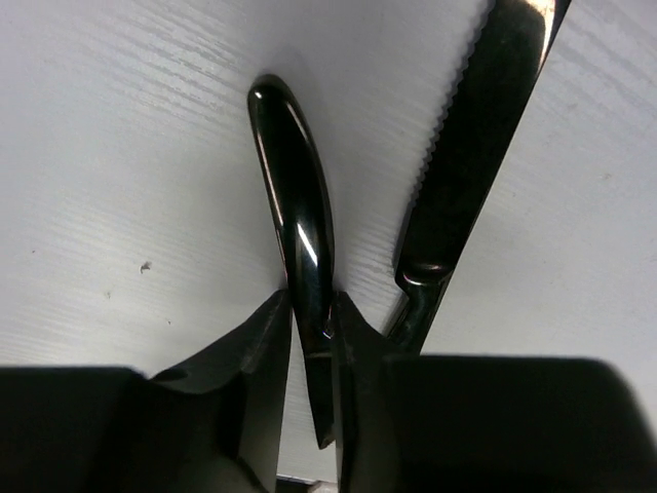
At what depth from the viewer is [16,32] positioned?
0.288ft

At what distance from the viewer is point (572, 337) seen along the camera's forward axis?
16.8cm

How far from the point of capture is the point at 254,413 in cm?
7.4

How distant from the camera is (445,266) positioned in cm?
13.2

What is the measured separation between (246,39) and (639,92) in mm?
95

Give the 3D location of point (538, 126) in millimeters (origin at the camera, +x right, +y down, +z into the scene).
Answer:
(56, -33, 103)

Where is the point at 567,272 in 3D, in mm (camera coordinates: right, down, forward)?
(86, 7, 141)

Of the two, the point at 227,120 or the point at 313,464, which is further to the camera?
the point at 313,464

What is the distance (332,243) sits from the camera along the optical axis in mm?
126

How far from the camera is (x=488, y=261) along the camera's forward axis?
137 mm

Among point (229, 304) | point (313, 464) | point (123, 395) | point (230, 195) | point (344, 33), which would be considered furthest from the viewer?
point (313, 464)

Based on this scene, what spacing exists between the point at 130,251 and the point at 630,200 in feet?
0.518

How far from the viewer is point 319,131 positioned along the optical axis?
0.341 feet

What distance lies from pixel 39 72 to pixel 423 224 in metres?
0.107

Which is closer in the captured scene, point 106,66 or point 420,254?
point 106,66

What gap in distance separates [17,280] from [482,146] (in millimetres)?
161

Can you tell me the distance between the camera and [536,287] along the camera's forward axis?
0.146m

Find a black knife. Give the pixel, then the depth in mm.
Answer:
(467, 164), 108 mm
